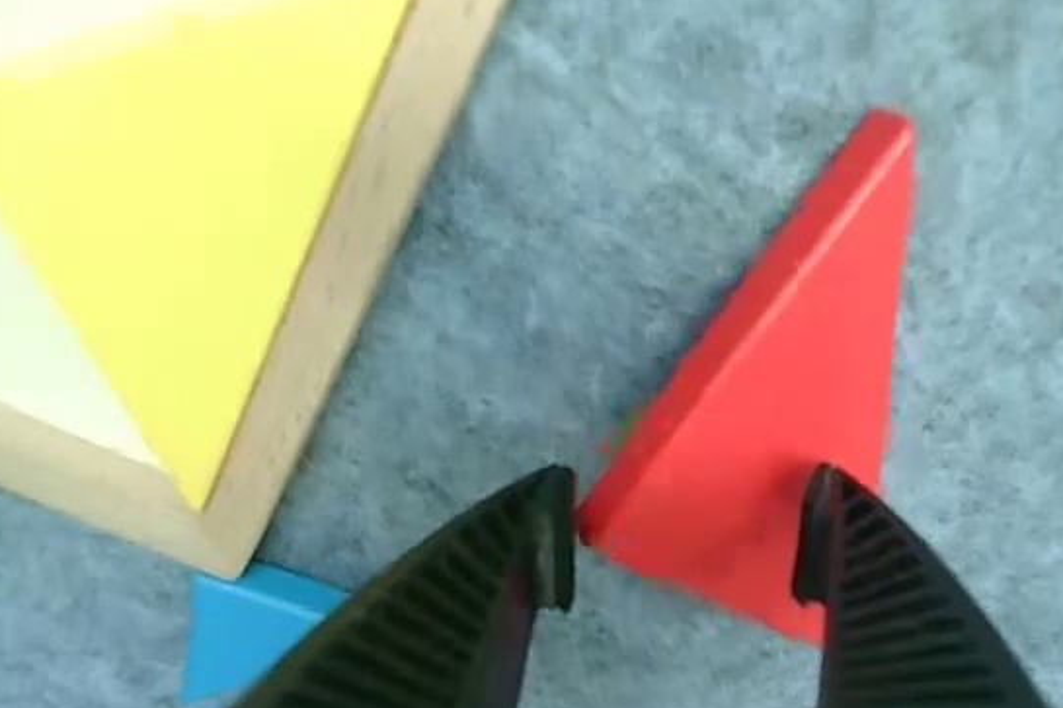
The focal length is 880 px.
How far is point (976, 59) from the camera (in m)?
0.110
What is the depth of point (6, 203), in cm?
11.7
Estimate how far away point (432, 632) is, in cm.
9.1
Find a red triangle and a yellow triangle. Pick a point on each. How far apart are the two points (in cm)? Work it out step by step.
Red triangle: at (781, 391), depth ~ 11.9 cm
Yellow triangle: at (166, 151), depth ~ 11.2 cm
Gap across the image ~ 8.5 cm
Depth gap = 11.9 - 11.2 = 0.7 cm
Straight-line distance = sqrt(gap across the image**2 + depth gap**2) = sqrt(8.5**2 + 0.7**2) = 8.5 cm
